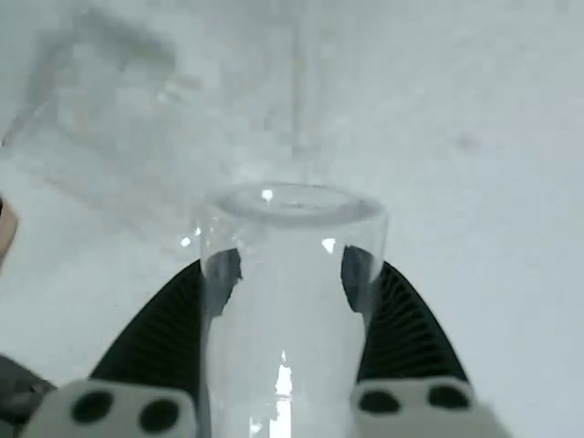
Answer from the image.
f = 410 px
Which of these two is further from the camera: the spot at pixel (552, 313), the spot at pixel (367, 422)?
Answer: the spot at pixel (552, 313)
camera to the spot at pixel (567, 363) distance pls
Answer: 257 mm
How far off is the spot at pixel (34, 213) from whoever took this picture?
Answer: 211 mm
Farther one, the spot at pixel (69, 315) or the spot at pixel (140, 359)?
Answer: the spot at pixel (69, 315)
